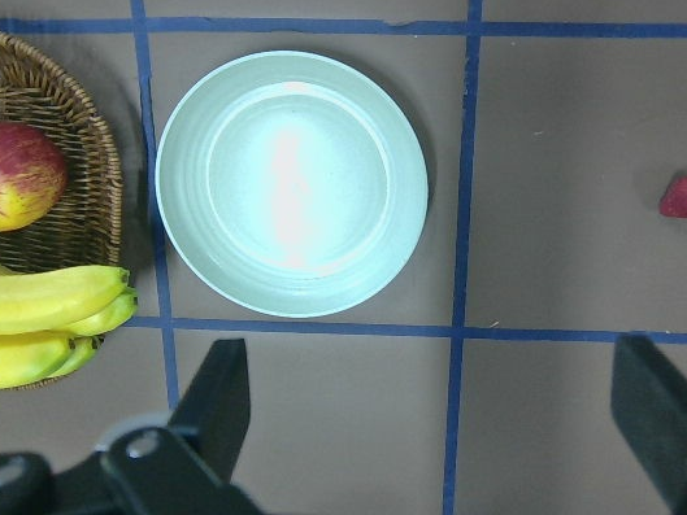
Prompt: Is a 10 cm forward movement of the gripper going to undershoot the plate at pixel (292, 174) with the fingertips? (Y/N)
Response: Y

Prompt: What lateral direction should the gripper take to retreat from the plate at pixel (292, 174)?
Response: right

